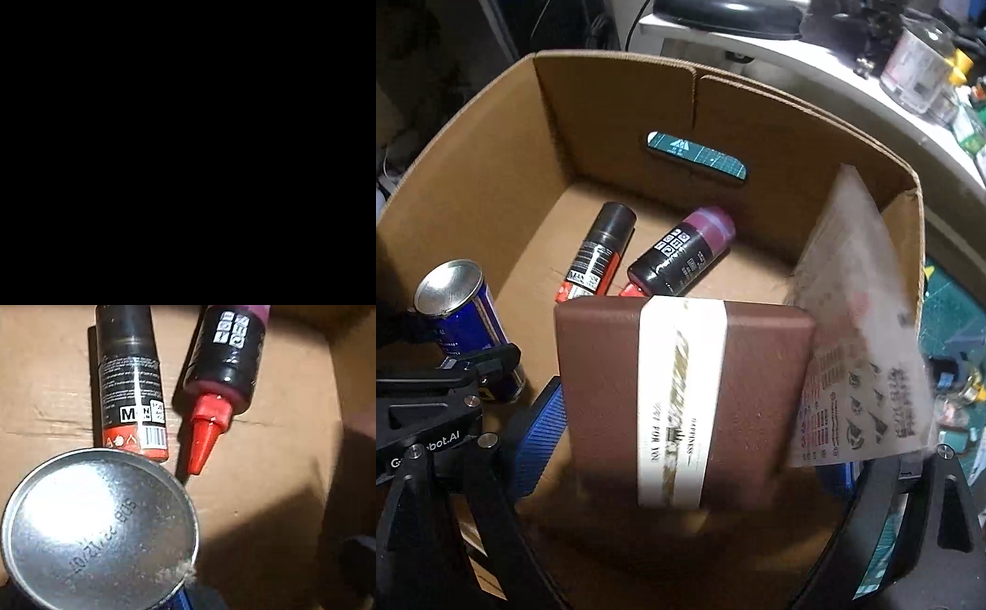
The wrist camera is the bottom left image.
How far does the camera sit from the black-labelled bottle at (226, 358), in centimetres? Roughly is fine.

18 centimetres.

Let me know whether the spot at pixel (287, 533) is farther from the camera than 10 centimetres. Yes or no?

Yes.

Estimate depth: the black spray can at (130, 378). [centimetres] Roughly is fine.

17 centimetres.

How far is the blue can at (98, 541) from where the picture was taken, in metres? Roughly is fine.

0.07 metres.

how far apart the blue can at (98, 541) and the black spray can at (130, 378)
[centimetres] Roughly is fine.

12 centimetres.

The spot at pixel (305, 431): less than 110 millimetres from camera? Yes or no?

No.

